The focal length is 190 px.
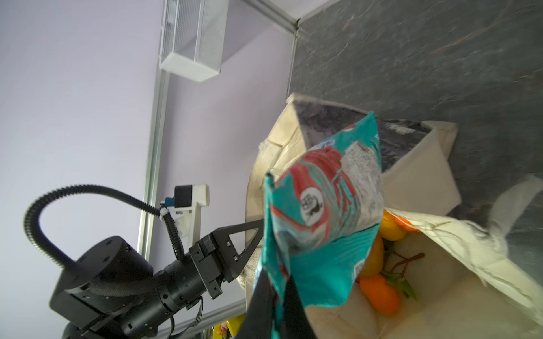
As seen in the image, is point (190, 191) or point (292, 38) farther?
point (292, 38)

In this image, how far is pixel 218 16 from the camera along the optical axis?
1.348 ft

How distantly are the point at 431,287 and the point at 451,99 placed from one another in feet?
0.932

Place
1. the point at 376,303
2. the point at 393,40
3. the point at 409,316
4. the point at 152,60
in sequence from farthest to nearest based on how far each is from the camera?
the point at 152,60 → the point at 393,40 → the point at 376,303 → the point at 409,316

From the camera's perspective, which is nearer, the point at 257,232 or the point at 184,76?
the point at 257,232

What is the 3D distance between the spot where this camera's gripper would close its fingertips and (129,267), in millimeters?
216

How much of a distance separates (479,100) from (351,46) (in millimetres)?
294

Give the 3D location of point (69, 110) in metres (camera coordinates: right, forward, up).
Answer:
(-0.448, 0.417, 0.108)

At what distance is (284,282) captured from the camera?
6.9cm

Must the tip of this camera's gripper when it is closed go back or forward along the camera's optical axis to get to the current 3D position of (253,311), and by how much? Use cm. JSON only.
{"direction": "back", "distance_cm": 2.8}

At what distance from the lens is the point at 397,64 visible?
39.4 cm

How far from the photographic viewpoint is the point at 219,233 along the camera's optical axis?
268mm

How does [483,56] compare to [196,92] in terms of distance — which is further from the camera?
[196,92]

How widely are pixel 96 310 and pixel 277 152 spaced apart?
269 mm

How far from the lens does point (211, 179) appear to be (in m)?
0.615

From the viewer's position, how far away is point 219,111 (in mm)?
601

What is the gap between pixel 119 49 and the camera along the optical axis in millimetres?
447

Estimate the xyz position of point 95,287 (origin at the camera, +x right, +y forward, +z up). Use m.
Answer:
(-0.181, 0.193, -0.118)

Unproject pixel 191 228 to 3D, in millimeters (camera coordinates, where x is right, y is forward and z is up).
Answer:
(-116, 264, -85)

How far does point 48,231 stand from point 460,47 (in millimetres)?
882

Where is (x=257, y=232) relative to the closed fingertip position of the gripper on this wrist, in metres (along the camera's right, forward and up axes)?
(-0.026, 0.202, -0.050)

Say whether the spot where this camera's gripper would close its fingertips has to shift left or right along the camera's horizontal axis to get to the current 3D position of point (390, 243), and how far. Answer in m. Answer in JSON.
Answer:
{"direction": "right", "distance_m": 0.220}

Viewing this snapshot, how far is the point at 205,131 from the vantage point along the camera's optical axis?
1.919ft

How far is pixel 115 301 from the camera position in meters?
0.211

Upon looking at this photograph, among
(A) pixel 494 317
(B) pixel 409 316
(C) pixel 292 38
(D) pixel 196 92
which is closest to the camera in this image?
(A) pixel 494 317

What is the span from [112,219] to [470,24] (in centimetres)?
82.7

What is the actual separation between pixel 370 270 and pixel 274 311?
0.315 m
